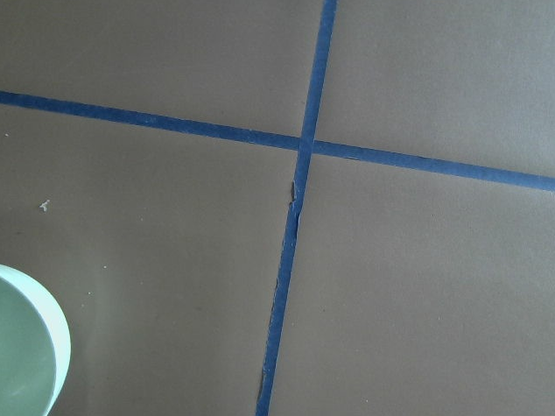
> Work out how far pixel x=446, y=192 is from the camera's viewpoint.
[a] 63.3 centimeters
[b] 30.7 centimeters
b
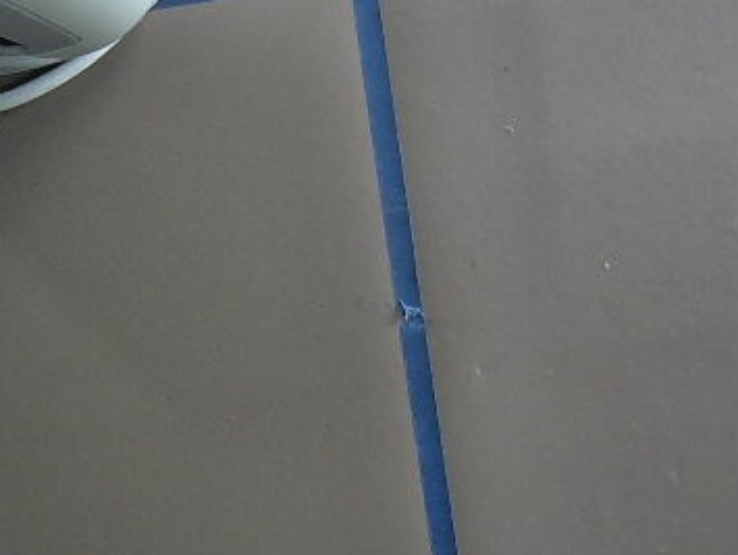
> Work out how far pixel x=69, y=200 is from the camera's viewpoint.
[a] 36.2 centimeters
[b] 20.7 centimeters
a
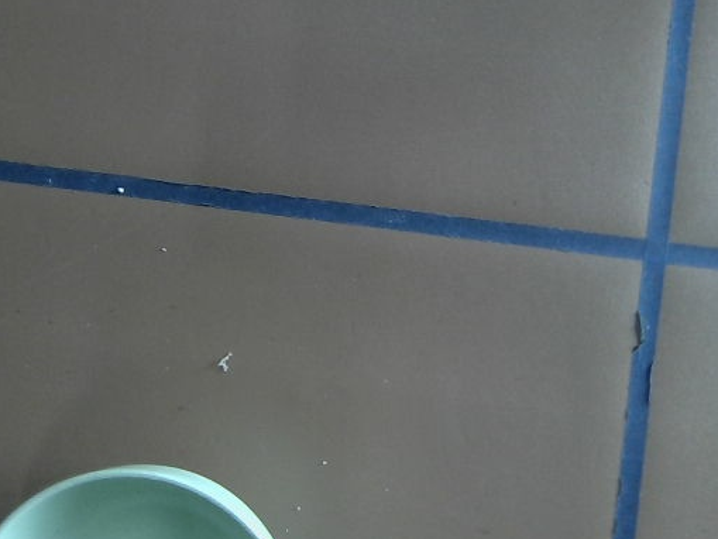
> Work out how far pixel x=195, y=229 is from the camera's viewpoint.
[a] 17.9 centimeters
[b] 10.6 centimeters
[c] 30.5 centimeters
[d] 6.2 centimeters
c
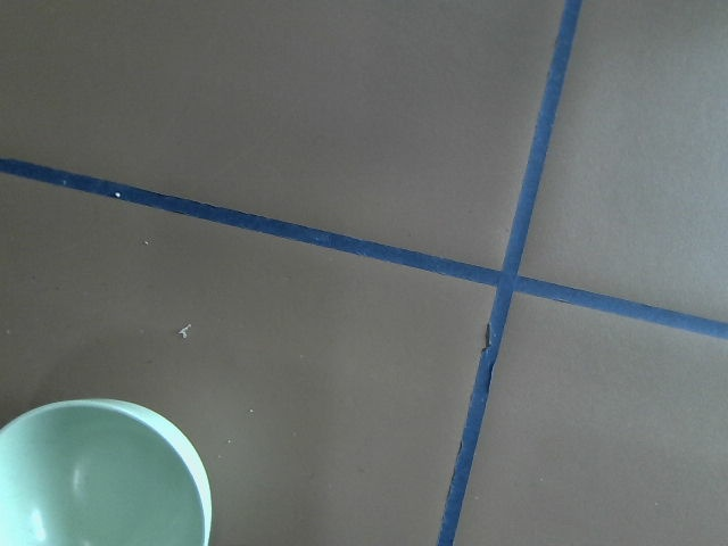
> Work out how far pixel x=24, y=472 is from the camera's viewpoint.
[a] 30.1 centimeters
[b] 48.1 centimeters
a
